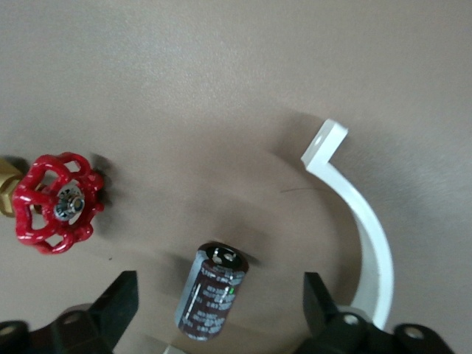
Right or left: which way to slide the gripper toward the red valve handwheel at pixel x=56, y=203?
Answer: left
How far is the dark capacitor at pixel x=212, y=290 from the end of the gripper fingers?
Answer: 1.2 cm
